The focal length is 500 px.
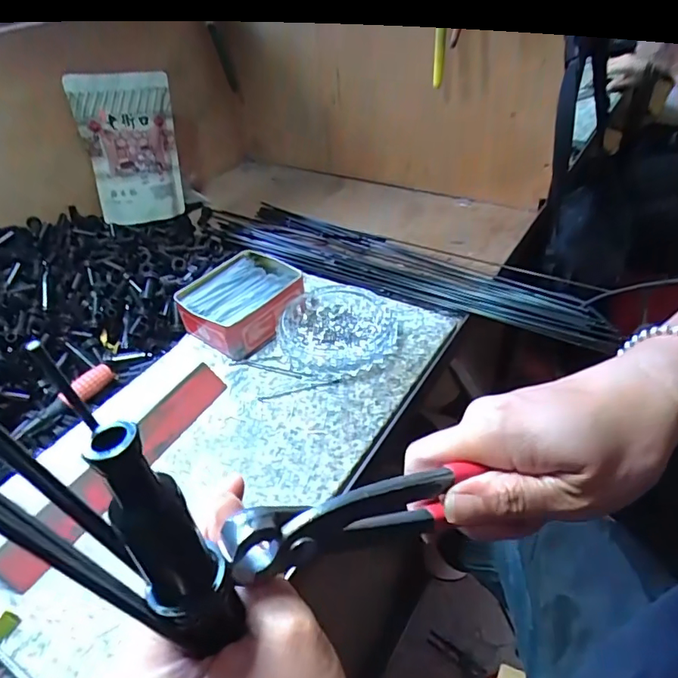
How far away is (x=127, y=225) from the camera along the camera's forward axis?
2.643ft

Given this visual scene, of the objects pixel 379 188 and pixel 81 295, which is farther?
pixel 379 188

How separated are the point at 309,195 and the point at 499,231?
1.450ft

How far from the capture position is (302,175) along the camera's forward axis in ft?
3.335

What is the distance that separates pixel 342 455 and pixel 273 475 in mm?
62

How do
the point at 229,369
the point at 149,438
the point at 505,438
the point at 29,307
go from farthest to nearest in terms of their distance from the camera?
the point at 29,307, the point at 229,369, the point at 149,438, the point at 505,438

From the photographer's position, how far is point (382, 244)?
73.2 cm

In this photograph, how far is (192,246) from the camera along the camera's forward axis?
0.728 m

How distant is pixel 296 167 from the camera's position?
100.6 centimetres

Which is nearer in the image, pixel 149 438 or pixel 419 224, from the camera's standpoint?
pixel 149 438

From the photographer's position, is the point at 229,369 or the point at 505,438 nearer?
the point at 505,438

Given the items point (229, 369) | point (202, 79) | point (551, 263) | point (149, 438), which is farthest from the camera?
point (202, 79)

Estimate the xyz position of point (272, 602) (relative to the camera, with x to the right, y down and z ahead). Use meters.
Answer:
(-0.022, 0.088, 0.166)

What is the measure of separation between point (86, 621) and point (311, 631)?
0.271m

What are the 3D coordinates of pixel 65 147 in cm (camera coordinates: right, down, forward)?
(-40.7, -28.6, 74.3)

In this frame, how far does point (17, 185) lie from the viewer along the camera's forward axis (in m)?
0.702

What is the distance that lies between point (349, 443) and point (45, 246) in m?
0.521

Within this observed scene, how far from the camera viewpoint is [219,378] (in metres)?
0.522

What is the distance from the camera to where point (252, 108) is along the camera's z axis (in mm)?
911

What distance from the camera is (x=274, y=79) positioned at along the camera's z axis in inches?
31.25

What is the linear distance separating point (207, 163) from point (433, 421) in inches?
32.74

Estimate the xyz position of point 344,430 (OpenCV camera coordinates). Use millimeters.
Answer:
(5, 85, 458)

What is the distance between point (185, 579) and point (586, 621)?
46.6cm
